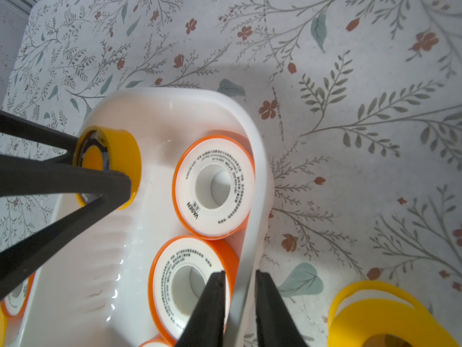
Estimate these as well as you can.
[request] How far away from the viewer does the shallow white plastic tub at 88,312 sit? Give it in inches. Roughly is fine.
[reply] Approx. 7 inches.
[request] I need the approach-axis distance from the fingertips to the orange tape roll at 213,180. Give it in inches. Roughly is fine.
[reply] Approx. 3 inches.
[request] Should the gripper go up or down in the onboard camera view so it's aimed squarely at the shallow white plastic tub at 88,312?
[reply] Down.
[request] sideways and vertical correction to aim the gripper at the orange tape roll at 213,180? Give it in inches. Roughly is fine.
[reply] Left by 1 inch, up by 0 inches.
